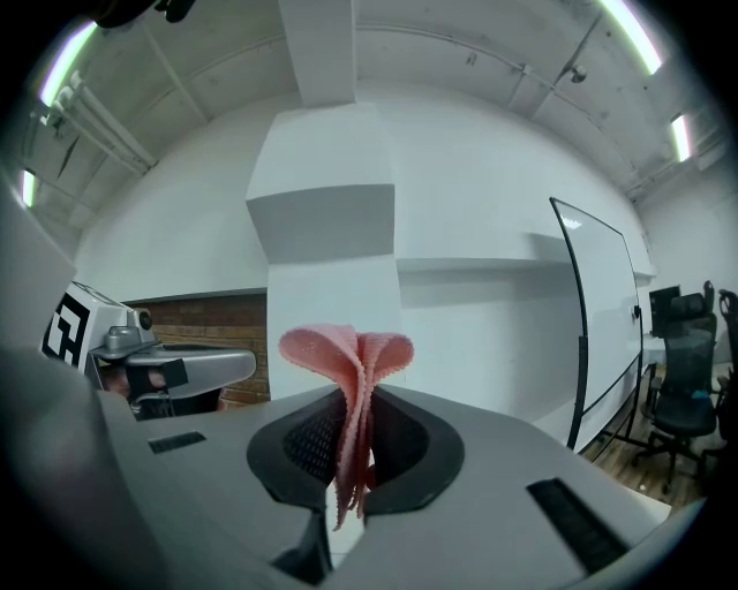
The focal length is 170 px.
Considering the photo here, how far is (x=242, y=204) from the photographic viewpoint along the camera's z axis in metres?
0.589

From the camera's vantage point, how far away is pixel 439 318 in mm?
678

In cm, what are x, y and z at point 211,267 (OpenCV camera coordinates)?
(-61.9, -11.1, 54.1)

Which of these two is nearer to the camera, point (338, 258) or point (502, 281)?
point (338, 258)

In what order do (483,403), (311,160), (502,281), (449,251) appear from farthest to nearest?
1. (502,281)
2. (483,403)
3. (449,251)
4. (311,160)

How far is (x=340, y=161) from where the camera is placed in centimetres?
40.7

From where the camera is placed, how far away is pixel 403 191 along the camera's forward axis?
59.1cm

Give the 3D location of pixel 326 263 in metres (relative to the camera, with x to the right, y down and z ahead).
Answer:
(-0.128, -0.099, 0.510)

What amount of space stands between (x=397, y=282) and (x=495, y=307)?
0.533 meters

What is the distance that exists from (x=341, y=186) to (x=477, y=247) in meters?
0.507

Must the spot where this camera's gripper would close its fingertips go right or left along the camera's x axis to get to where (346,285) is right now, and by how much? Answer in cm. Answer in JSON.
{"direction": "left", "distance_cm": 5.9}

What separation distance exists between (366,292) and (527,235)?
763 mm

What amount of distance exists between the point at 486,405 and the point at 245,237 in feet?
4.038

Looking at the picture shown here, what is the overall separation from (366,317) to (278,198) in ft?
1.318

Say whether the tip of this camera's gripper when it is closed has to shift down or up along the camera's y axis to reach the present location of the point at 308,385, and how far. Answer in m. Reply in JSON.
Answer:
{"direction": "down", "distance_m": 0.205}

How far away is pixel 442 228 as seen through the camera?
570 mm

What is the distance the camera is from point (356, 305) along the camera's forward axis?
49.2cm

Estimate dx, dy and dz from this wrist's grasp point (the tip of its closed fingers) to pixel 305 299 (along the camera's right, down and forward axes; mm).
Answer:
(-182, -44, 386)

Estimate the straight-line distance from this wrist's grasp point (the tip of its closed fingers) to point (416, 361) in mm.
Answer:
612

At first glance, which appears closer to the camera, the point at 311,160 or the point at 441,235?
the point at 311,160

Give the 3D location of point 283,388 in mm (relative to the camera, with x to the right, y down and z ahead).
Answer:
(-256, 277, 451)

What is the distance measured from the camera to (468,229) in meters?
0.576

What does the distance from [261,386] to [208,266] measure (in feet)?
1.766

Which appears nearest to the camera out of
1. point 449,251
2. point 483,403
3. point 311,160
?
point 311,160

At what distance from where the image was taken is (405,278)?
699 mm

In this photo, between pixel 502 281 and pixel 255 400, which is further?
pixel 502 281

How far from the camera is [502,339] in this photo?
0.671m
